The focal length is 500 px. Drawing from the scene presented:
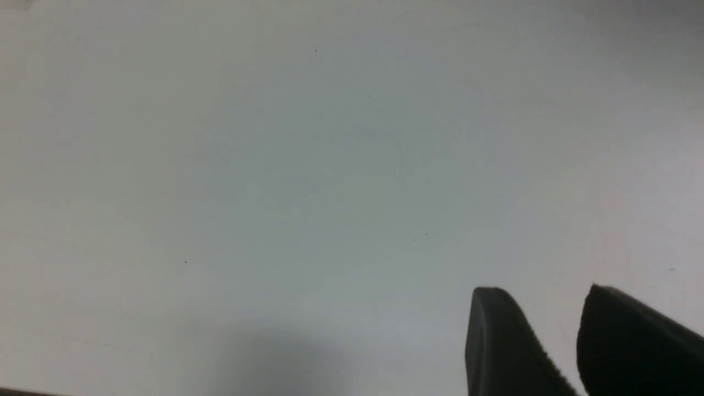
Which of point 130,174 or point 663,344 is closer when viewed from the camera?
point 663,344

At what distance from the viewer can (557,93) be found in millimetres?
299

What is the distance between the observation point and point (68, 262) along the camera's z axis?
270mm

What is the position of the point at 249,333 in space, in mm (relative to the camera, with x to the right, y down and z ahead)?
(-61, 76, 292)

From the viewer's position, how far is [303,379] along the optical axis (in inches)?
11.89

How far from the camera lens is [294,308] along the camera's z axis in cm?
29.4

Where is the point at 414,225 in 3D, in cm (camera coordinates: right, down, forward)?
(3.6, 1.3, 29.7)

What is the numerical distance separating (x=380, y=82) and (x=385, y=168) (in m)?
0.049

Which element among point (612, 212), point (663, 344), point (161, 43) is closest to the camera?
point (663, 344)

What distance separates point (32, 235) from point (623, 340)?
0.279 metres

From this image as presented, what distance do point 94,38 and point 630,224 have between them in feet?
1.086

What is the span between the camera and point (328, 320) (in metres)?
0.298

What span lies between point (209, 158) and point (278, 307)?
3.72 inches

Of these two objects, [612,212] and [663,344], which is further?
[612,212]

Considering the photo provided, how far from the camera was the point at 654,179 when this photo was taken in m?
0.318

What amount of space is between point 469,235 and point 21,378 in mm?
268

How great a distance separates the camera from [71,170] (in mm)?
263

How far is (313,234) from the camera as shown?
289 millimetres

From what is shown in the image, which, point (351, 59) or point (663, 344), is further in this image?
point (351, 59)

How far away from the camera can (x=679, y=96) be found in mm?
313

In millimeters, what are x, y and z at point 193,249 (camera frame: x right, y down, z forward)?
(-91, 25, 280)

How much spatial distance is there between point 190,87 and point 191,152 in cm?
3.4

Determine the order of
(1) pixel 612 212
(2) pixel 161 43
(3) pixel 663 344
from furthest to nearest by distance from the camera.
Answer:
(1) pixel 612 212 → (2) pixel 161 43 → (3) pixel 663 344
